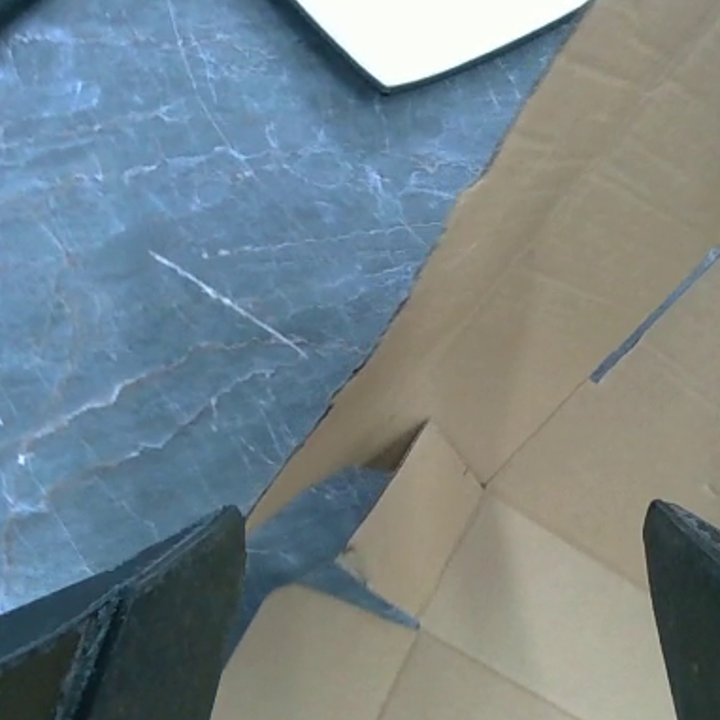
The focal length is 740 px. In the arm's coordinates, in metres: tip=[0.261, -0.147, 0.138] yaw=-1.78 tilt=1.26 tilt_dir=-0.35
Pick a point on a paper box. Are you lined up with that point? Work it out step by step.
Paper box: at (687, 468)
Spot straight below the gripper: (306, 598)
Offset right in the picture ≈ 0.120 m
Offset up in the picture ≈ 0.045 m
Picture right, in the arm's axes = (cos(yaw), sin(yaw)) = (cos(-1.78), sin(-1.78)) = (-0.208, -0.978)
Picture up, in the arm's axes = (-sin(yaw), cos(yaw)) = (0.978, -0.208)
Move = offset right · picture right + offset up · picture up = 0.120 · (-0.208, -0.978) + 0.045 · (0.978, -0.208) = (0.019, -0.127) m
Goal = tip + move = (0.261, -0.147) + (0.019, -0.127) = (0.280, -0.274) m
Length of the move = √(0.019² + (-0.127)²) = 0.128 m
Lined up (within 0.02 m)? 0.128 ≥ 0.02, so no
